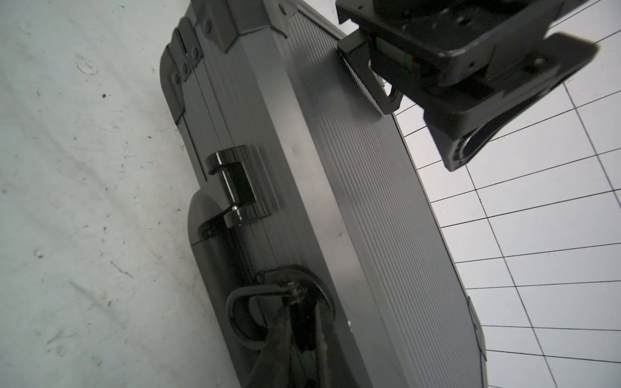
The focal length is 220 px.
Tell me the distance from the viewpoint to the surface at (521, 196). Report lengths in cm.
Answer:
41.5 cm
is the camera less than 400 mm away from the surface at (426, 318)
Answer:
yep
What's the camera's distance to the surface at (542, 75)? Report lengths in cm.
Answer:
9.3 cm
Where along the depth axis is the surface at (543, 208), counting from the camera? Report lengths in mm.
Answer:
400 mm
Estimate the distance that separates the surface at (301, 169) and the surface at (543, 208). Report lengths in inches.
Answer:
21.3 in
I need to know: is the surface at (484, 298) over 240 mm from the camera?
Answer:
yep
